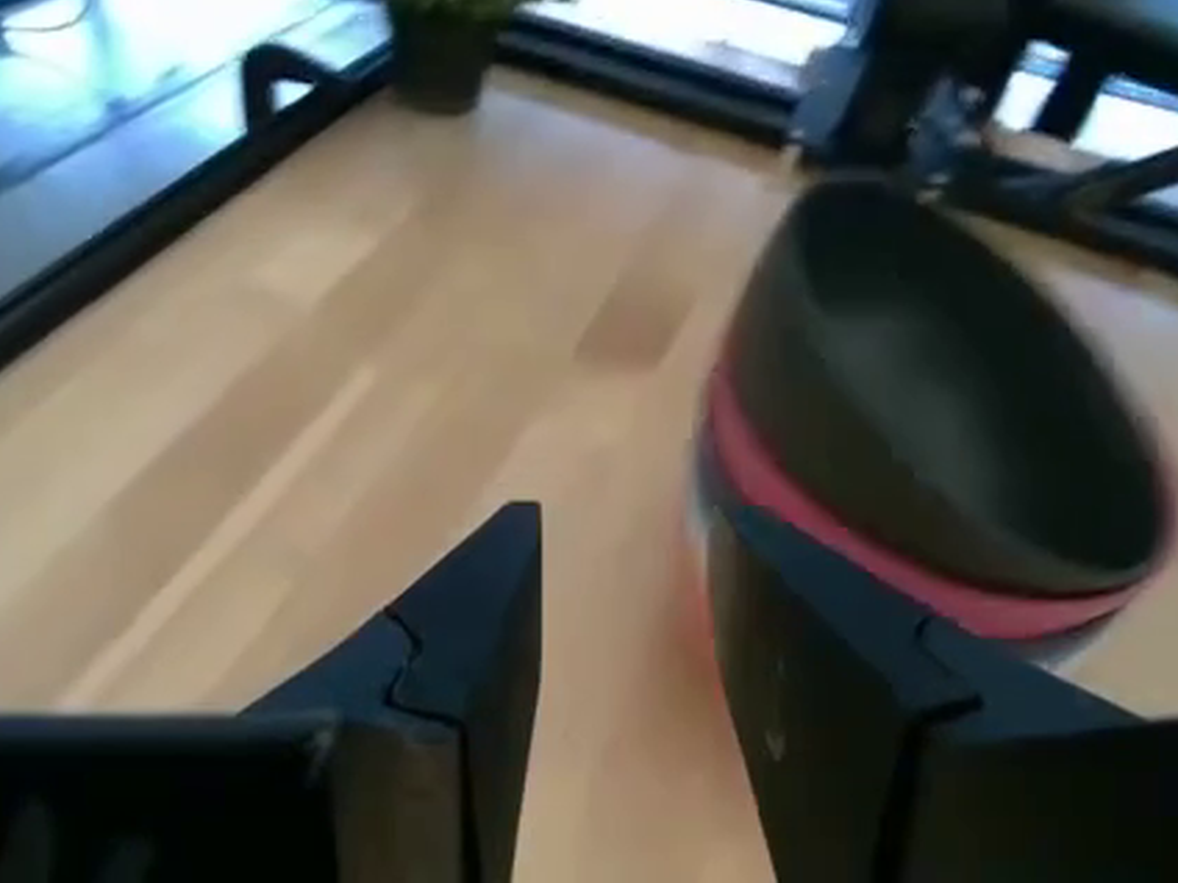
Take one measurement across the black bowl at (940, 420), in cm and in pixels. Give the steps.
Actual size ≈ 14.5 cm
Opposite edges: (758, 267), (1151, 562)
Size in the image = sqrt((1151 - 758)^2 + (562 - 267)^2) = 491 px
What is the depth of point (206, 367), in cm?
46.7
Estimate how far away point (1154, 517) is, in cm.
27.5
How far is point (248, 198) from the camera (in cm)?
58.3
